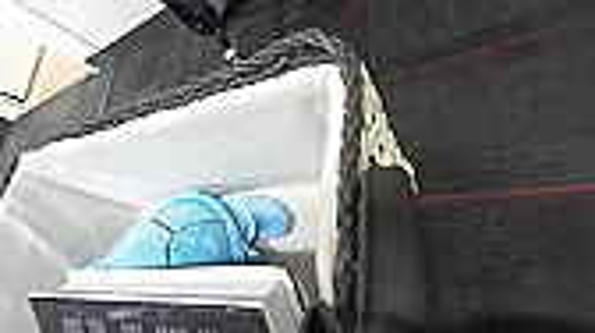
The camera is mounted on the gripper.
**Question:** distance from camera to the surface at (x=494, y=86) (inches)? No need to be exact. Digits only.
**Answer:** 25

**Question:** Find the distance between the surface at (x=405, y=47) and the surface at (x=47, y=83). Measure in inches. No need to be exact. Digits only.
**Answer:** 108

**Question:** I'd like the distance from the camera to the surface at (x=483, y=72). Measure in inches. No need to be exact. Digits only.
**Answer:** 26

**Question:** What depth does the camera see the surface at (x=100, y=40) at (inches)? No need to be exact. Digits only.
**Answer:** 64

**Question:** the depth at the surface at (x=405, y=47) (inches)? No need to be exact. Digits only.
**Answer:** 31

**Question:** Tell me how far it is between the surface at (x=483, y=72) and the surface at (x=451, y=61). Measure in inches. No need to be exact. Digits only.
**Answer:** 3

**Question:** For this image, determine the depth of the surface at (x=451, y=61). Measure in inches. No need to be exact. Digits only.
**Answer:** 28

